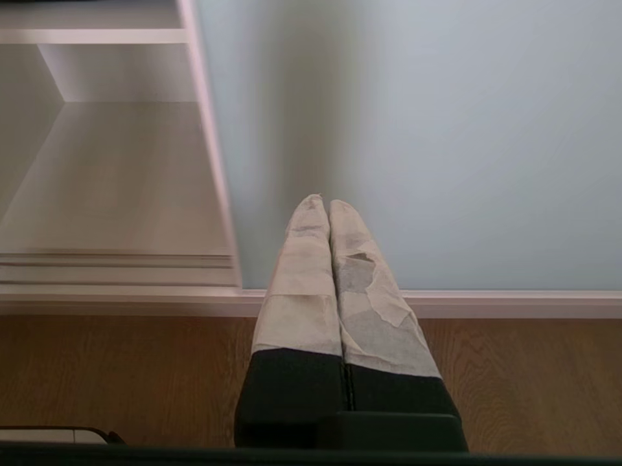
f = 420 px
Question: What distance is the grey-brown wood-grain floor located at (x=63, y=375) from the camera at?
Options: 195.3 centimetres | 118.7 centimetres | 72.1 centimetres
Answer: 72.1 centimetres

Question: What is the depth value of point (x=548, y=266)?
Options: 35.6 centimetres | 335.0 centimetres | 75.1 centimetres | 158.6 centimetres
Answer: 75.1 centimetres

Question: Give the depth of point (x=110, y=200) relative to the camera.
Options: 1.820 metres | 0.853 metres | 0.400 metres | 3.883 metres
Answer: 0.853 metres

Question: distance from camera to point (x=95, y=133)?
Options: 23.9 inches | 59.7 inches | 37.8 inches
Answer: 37.8 inches

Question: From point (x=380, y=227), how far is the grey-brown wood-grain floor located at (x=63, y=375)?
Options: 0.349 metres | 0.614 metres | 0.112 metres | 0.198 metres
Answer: 0.614 metres

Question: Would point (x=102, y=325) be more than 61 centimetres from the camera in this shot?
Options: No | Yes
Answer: Yes

